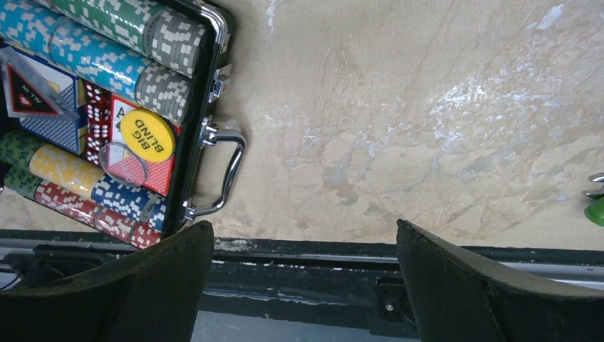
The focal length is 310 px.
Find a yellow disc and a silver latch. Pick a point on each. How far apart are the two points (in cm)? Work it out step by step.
Yellow disc: at (147, 133), depth ≈ 26.6 cm
Silver latch: at (221, 73), depth ≈ 23.3 cm
Gap in the image plane ≈ 8.4 cm
Depth gap = 26.6 − 23.3 = 3.3 cm
Straight-line distance = √(gap in the image plane² + depth gap²) = √(8.4² + 3.3²) = 9.0 cm
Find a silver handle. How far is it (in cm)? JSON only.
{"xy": [212, 135], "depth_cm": 26.4}
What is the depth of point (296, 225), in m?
0.35
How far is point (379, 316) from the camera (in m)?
0.39
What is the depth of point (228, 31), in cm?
21.8
